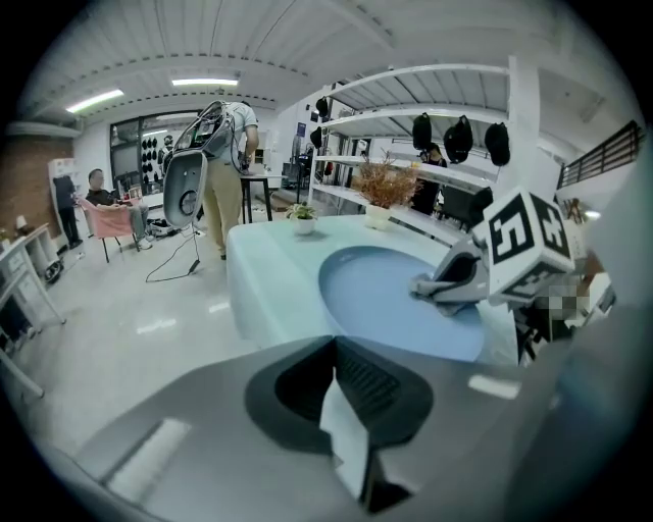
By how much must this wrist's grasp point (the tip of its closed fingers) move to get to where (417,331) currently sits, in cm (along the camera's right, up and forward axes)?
(10.6, -4.2, 6.6)

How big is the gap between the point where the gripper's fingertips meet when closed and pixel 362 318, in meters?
0.09

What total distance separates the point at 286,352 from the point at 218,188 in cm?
123.9

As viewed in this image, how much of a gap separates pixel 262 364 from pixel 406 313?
201 mm

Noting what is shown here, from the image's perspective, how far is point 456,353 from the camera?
144 millimetres

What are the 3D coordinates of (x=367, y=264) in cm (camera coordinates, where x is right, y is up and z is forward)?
(7.1, -1.0, 29.4)

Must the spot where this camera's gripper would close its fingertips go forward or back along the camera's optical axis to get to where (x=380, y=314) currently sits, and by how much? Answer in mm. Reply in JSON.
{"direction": "forward", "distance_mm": 87}

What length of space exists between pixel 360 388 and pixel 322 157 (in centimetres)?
215.2

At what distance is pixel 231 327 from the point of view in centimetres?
82.4

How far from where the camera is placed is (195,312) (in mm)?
838

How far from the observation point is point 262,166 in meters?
3.90

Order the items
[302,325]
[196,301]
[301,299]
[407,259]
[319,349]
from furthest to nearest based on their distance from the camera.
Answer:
[196,301] → [407,259] → [301,299] → [302,325] → [319,349]

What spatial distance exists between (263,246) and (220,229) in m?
1.22

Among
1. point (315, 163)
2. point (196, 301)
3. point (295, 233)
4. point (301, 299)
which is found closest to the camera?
point (301, 299)

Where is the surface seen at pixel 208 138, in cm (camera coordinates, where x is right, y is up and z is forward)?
(-75.4, 74.9, 65.0)

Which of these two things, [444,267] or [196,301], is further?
[196,301]

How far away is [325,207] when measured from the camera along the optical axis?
288.0 cm

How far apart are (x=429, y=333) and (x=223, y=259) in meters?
1.74

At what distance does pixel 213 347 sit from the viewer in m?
0.69

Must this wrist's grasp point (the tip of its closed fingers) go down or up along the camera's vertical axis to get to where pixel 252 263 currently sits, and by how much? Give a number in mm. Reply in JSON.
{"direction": "up", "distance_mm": 46}

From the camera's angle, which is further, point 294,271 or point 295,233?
point 295,233

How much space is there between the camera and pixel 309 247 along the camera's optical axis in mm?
343

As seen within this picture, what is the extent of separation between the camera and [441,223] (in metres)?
1.27

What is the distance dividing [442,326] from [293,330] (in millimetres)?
203

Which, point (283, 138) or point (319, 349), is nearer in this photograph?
point (319, 349)

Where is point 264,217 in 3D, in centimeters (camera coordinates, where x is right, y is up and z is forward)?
(-122.8, 77.3, 267.9)

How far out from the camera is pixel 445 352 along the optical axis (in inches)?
5.78
